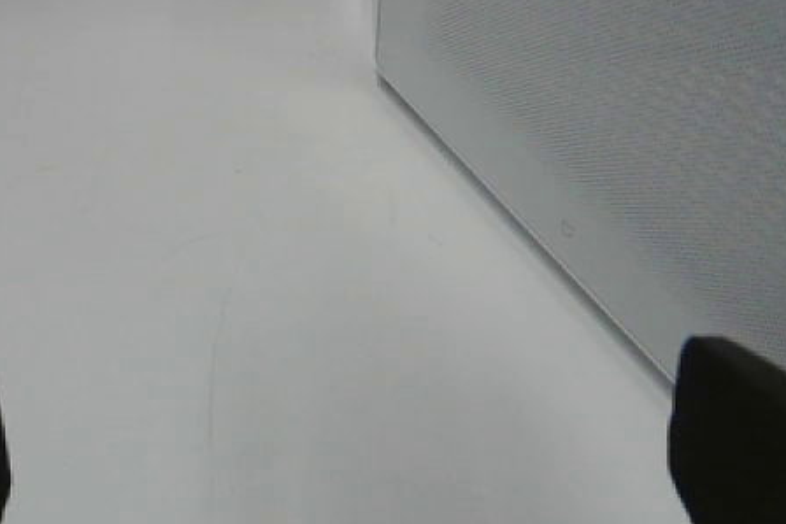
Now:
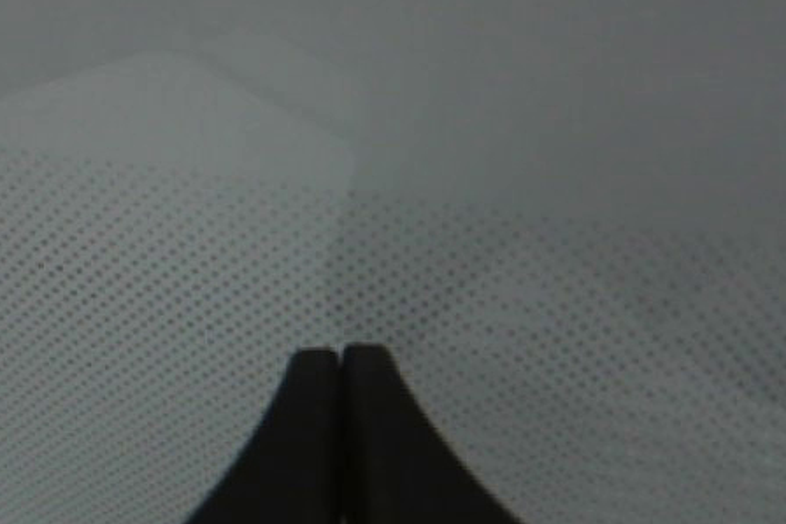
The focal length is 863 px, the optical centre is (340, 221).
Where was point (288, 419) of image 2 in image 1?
on the gripper
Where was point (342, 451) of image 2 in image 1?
on the gripper
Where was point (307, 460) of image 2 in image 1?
on the gripper
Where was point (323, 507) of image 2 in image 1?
on the gripper
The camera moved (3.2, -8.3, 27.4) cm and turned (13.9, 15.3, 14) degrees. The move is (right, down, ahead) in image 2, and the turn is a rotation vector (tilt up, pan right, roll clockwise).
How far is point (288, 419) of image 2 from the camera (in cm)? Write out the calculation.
Match in image 1: it moves with the camera, so can't triangulate
Depth by eye ≈ 9.7 cm
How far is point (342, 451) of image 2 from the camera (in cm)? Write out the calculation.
Match in image 1: it moves with the camera, so can't triangulate
Depth by eye ≈ 9.9 cm
